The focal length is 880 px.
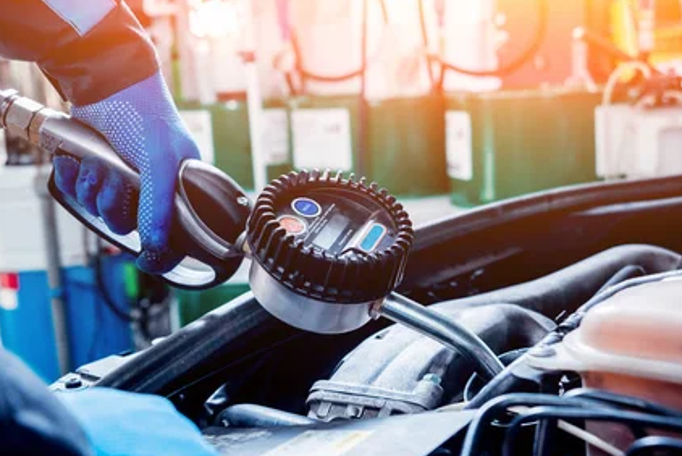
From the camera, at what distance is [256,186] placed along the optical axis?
4.17 metres

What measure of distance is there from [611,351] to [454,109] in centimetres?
352

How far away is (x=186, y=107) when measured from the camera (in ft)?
15.2

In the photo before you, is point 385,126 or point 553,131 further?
point 385,126

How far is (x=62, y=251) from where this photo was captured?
2532 millimetres

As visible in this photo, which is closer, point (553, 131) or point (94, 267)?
point (94, 267)

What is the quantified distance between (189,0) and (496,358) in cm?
369

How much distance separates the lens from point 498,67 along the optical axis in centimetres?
409

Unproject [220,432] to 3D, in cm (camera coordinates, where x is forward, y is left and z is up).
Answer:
(87, 12, -20)

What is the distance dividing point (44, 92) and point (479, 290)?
5.39ft

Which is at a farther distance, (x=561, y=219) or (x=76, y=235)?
(x=76, y=235)

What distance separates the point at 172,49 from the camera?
4577 millimetres

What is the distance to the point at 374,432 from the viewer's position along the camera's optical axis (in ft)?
2.48

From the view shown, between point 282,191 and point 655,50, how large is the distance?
3003mm

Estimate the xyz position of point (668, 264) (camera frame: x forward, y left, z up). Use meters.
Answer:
(1.44, -0.53, -0.06)

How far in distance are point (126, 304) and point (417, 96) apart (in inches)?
85.4

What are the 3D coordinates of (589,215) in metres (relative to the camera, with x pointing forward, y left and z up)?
(1.57, -0.44, 0.02)

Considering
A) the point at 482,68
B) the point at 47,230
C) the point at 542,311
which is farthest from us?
the point at 482,68

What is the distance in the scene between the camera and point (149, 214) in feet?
3.45

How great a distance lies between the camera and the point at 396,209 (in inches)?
37.5

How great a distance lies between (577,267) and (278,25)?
371 cm

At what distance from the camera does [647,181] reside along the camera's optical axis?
164cm

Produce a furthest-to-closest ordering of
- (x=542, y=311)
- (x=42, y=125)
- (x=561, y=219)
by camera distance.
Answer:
1. (x=561, y=219)
2. (x=542, y=311)
3. (x=42, y=125)
